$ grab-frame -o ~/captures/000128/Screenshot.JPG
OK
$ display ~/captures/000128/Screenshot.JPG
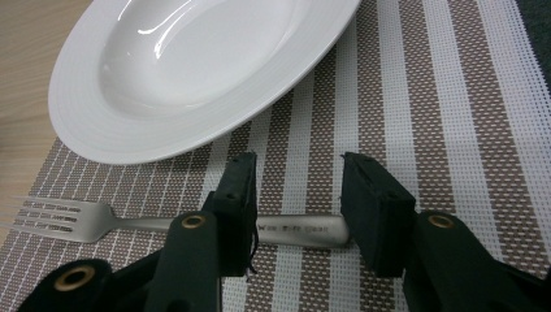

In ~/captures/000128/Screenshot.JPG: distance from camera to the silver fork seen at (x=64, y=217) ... 17.5 centimeters
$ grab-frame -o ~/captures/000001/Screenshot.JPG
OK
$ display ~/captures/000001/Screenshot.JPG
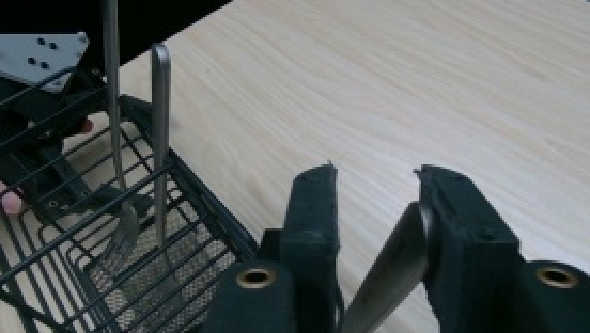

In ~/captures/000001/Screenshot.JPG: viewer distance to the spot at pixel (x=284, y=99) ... 41.7 centimeters
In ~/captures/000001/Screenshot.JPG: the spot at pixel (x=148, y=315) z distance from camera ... 30.3 centimeters
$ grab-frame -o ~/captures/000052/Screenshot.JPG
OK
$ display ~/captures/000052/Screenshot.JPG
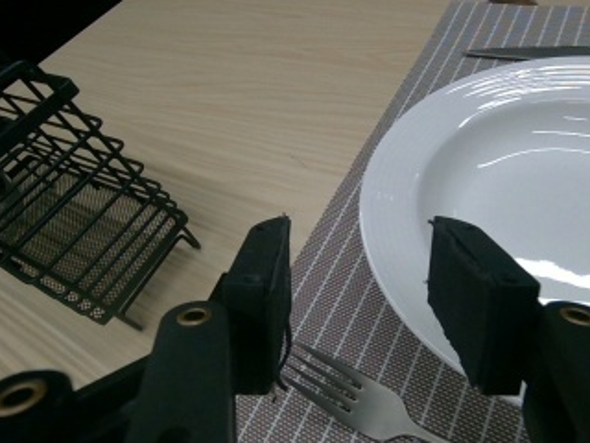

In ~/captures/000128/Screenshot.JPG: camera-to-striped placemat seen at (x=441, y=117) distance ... 12.0 centimeters
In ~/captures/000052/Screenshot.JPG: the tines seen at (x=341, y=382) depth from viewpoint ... 19.7 centimeters
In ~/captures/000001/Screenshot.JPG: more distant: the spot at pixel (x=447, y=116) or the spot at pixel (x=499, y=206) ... the spot at pixel (x=447, y=116)
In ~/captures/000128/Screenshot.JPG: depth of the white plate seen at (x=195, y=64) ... 19.0 centimeters
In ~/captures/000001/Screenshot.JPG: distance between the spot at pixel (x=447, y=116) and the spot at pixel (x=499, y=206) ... 9.1 centimeters
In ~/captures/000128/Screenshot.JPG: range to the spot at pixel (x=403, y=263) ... 7.2 centimeters
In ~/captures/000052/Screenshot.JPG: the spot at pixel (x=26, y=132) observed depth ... 17.6 centimeters
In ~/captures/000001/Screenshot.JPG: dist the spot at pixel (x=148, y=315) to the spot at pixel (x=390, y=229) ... 16.5 centimeters
